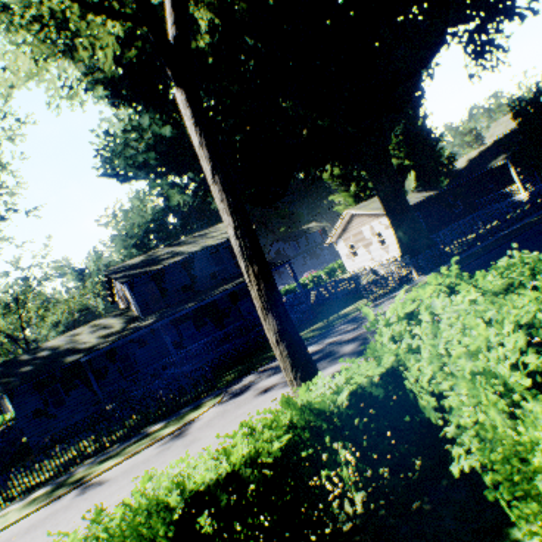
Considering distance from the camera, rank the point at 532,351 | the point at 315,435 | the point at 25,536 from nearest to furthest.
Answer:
the point at 532,351, the point at 315,435, the point at 25,536

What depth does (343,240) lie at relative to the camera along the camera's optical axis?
5034 centimetres

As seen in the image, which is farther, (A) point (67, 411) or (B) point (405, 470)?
(A) point (67, 411)

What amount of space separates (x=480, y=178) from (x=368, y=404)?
46.2m

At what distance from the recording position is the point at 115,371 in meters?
32.7

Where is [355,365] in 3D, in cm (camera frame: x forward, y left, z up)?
(727, -129, -147)

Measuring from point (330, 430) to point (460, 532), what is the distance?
2087 millimetres

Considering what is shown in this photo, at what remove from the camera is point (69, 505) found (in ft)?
50.6

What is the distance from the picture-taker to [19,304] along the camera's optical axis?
206 feet

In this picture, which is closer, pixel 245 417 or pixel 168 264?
pixel 245 417

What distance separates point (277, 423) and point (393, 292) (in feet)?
73.7

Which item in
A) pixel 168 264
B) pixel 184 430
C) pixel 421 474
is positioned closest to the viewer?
pixel 421 474

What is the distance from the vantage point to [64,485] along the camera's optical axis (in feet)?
59.5

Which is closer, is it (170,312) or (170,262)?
(170,312)

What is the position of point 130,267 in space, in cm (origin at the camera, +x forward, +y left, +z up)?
(3688, 1118, 23)

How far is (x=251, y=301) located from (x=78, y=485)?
21705 mm

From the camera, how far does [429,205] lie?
4459 centimetres

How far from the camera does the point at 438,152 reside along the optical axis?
193ft

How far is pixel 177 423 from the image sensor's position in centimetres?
1980

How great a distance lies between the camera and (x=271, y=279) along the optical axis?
10.8 m

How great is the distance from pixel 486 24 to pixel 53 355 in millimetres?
38765

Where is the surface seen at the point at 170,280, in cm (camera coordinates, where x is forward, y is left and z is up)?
(3532, 768, -78)

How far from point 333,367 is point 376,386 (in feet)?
35.7
